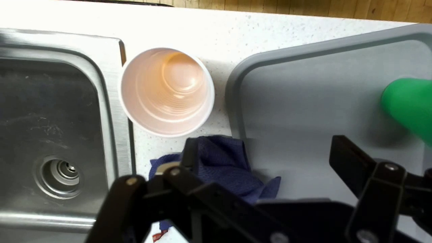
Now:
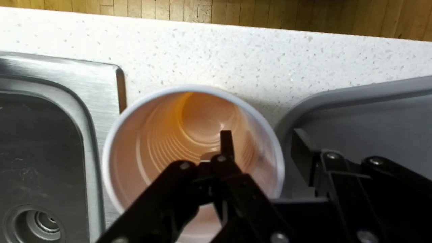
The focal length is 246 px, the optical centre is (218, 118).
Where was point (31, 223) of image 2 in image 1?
[54, 171]
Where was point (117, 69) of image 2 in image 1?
[119, 41]
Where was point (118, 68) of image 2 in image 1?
[120, 40]
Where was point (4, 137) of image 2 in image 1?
[30, 100]
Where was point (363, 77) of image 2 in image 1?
[287, 43]
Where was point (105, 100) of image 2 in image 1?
[112, 64]
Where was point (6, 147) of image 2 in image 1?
[32, 109]
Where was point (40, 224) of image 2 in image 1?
[61, 171]
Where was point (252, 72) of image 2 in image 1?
[212, 41]
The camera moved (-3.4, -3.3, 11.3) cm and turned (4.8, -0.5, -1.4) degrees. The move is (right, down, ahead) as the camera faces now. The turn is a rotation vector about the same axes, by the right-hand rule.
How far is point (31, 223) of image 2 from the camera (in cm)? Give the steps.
Match in image 1: (54, 171)
Lens distortion: small
Corrected for the turn = (54, 171) rotated by (-4.8, 0.5, 1.4) degrees = (52, 189)
Parallax in y = 189 − 223 = -34 px
Pixels from centre = 189 − 118 = 71 px
Depth = (focal length × move down − pixels from centre × move ahead) / parallax = (246 × (-3.3) − 71 × 11.3) / (-34) = (-811.8 − 802.3) / (-34) = -1614.1 / (-34) = 47.5 cm
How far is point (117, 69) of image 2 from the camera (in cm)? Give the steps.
Match in image 1: (119, 41)
Lens distortion: small
Corrected for the turn = (119, 41) rotated by (-4.8, 0.5, 1.4) degrees = (125, 61)
Parallax in x = 125 − 117 = 8 px, too small to triangulate
Estimated depth ≈ 22.9 cm
